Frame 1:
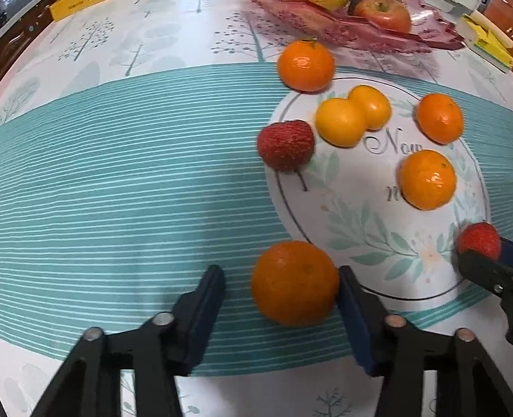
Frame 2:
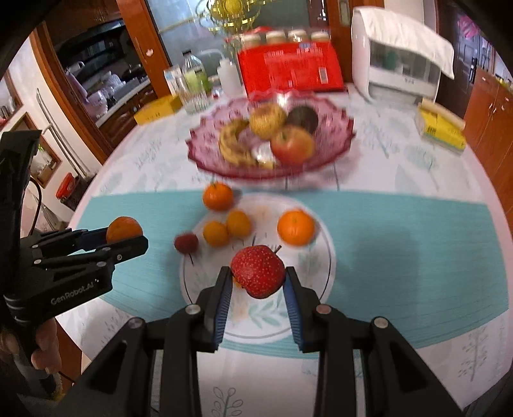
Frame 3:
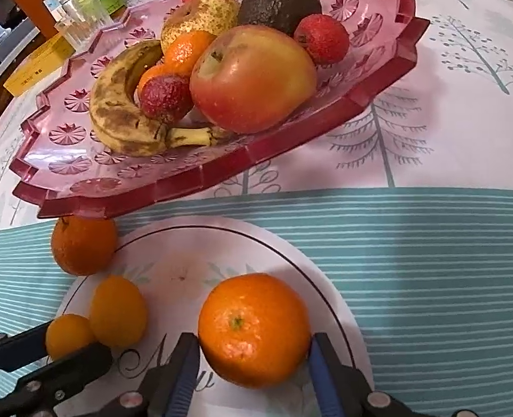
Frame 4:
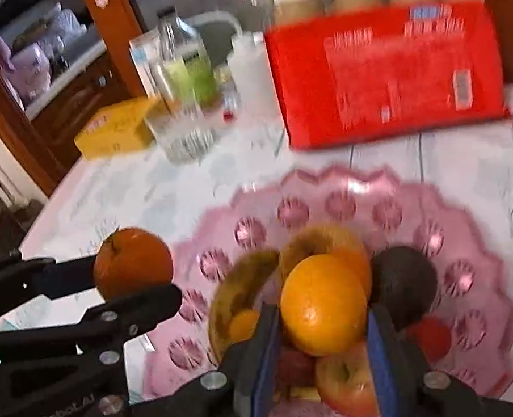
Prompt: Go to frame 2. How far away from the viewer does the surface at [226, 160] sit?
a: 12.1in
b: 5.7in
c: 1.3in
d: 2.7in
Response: a: 12.1in

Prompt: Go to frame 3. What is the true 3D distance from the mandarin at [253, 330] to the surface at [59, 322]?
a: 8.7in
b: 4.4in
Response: b: 4.4in

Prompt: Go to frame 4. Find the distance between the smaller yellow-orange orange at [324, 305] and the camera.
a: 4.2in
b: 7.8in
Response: a: 4.2in

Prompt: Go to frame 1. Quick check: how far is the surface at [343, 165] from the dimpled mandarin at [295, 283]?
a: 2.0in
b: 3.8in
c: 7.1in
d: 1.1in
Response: b: 3.8in

